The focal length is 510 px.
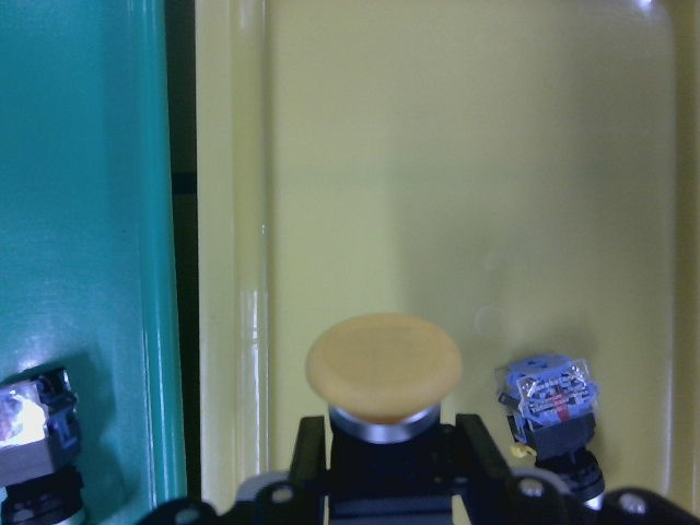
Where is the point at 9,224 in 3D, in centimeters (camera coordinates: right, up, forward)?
(-15.2, 1.7, 22.5)

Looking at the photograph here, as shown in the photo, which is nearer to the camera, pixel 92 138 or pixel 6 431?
pixel 6 431

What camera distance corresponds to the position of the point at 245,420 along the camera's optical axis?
0.21 m

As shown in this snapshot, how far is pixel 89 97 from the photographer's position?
227mm

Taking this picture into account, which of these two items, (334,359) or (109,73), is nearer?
(334,359)

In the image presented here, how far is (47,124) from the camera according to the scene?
225 millimetres

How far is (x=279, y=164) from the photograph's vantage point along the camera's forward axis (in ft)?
0.77

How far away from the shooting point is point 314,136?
0.773 feet

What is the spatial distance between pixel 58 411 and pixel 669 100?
31.7 centimetres

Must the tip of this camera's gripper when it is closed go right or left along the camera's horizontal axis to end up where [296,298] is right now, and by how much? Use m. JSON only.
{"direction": "left", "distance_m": 0.038}

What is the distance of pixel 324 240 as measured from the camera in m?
0.24

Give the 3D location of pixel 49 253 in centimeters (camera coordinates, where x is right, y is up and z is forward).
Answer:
(-13.5, 0.4, 22.7)

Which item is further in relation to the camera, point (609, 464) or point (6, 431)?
point (609, 464)

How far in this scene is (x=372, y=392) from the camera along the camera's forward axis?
133 mm

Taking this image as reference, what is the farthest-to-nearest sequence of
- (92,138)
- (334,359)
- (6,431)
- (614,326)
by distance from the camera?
(614,326) > (92,138) > (6,431) > (334,359)

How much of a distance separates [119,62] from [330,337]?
0.546 ft

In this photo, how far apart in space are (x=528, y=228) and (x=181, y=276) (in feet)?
0.54

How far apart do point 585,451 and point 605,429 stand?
0.110 ft

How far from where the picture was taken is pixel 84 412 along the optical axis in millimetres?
229

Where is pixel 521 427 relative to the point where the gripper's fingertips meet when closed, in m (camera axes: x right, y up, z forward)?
(0.065, -0.017, 0.070)

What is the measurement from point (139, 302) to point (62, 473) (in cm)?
7.6

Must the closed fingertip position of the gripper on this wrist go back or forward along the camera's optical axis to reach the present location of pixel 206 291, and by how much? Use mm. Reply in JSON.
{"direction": "forward", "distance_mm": 44}

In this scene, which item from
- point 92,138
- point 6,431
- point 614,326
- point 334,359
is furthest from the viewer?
point 614,326

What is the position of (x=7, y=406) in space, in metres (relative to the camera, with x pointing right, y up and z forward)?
(-0.135, -0.056, 0.198)

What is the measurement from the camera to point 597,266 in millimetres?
251

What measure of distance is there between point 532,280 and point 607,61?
11.4cm

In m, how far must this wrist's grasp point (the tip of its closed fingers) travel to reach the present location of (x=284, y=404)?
0.09
